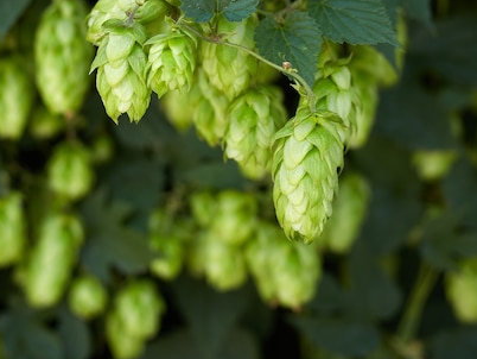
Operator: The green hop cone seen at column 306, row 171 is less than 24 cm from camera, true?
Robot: No
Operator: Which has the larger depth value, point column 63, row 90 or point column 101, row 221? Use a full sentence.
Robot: Looking at point column 63, row 90 and point column 101, row 221, the one further back is point column 101, row 221.
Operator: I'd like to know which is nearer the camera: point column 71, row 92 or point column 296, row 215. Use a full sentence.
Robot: Between point column 71, row 92 and point column 296, row 215, the one closer to the camera is point column 296, row 215.
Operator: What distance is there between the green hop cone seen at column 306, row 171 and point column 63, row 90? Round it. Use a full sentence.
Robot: Measured in 3D, the distance from the green hop cone seen at column 306, row 171 to point column 63, row 90 is 19 cm.
